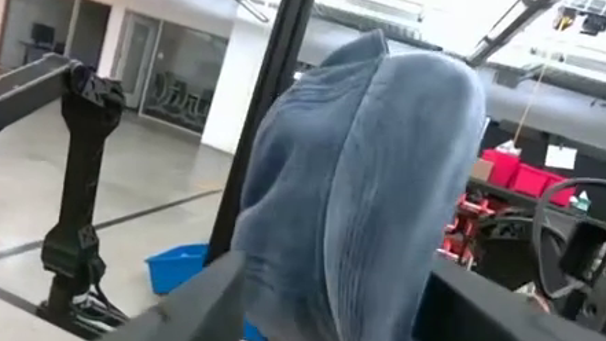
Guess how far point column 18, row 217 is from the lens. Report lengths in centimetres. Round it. roughly 312 cm
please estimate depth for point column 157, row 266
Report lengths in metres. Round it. roughly 2.68 m
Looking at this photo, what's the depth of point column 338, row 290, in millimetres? roughly 96 mm
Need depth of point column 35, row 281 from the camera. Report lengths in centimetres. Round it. roughly 241 cm
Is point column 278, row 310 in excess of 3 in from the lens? yes
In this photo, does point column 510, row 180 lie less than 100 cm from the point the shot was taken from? no
